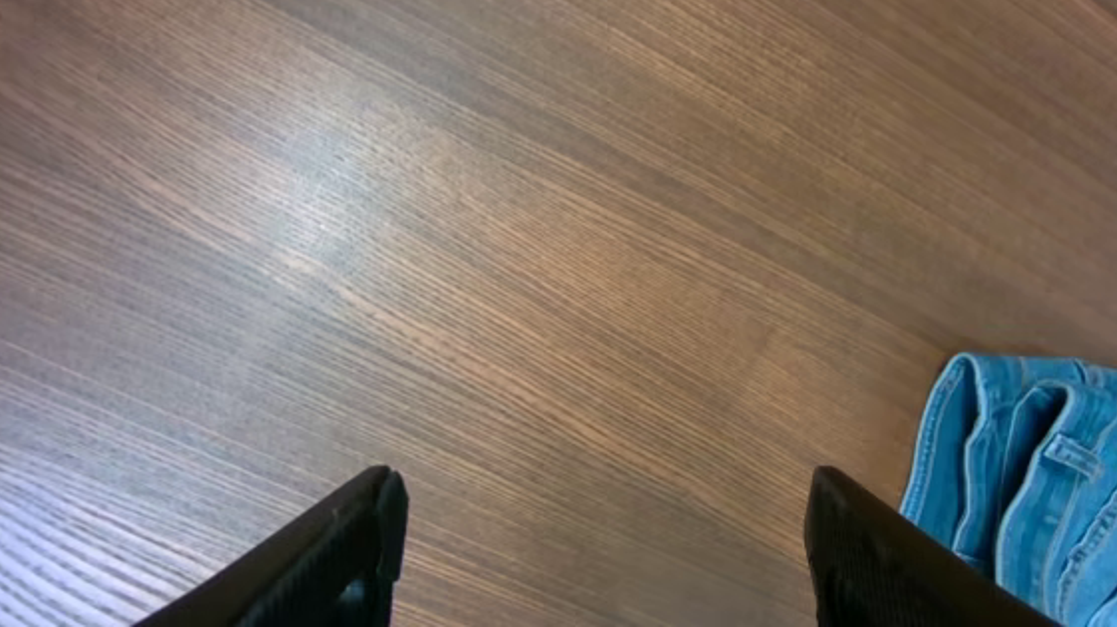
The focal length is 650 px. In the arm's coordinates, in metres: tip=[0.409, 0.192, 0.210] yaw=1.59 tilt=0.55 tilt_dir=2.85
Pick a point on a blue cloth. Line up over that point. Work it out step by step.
Blue cloth: at (1078, 476)
Going straight down, the gripper lands at: (520, 369)
Offset right in the image ≈ 0.316 m
Offset up in the image ≈ -0.064 m
Image right, in the arm's axes = (cos(yaw), sin(yaw)) = (cos(1.59), sin(1.59)) = (-0.019, 1.000)
Image up, in the arm's axes = (-sin(yaw), cos(yaw)) = (-1.000, -0.019)
Move = offset right · image right + offset up · image up = 0.316 · (-0.019, 1.000) + (-0.064) · (-1.000, -0.019) = (0.058, 0.317) m
Goal = tip + move = (0.409, 0.192) + (0.058, 0.317) = (0.467, 0.509) m
Distance to move = √(0.058² + 0.317²) = 0.322 m
Lined up before moving (within 0.02 m)? 0.322 ≥ 0.02, so no
